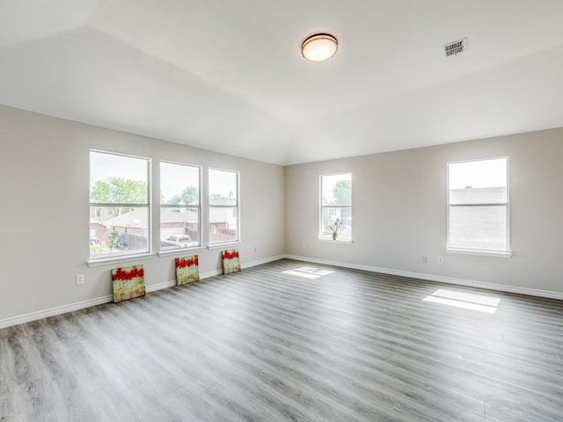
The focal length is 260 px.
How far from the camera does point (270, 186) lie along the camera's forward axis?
6754 mm

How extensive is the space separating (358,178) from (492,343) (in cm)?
384

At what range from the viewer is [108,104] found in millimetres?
3527

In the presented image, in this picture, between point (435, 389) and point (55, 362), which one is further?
point (55, 362)

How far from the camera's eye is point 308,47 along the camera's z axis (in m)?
2.79

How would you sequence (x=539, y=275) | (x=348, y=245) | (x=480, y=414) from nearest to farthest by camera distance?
(x=480, y=414) < (x=539, y=275) < (x=348, y=245)

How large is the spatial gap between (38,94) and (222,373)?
12.2 feet

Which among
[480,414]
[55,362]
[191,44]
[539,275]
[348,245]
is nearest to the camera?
[480,414]

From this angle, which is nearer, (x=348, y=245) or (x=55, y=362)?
(x=55, y=362)

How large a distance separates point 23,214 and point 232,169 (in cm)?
345

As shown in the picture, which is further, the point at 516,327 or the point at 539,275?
the point at 539,275

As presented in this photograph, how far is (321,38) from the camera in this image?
266cm

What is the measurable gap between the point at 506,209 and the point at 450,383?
11.8 ft

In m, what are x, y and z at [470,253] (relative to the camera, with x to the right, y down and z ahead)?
(3.29, 0.74, 4.59)

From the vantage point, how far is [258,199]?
6.42 meters

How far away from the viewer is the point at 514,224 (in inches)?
167

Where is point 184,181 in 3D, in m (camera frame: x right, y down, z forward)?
(-1.84, -0.56, 4.99)

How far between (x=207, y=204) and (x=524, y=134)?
5.56 metres

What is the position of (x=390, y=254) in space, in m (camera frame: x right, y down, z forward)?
(2.24, 0.90, 5.44)

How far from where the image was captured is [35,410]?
1.81 meters

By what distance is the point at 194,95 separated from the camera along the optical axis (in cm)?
387

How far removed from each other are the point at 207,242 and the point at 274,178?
2.50 metres

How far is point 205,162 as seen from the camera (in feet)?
17.3
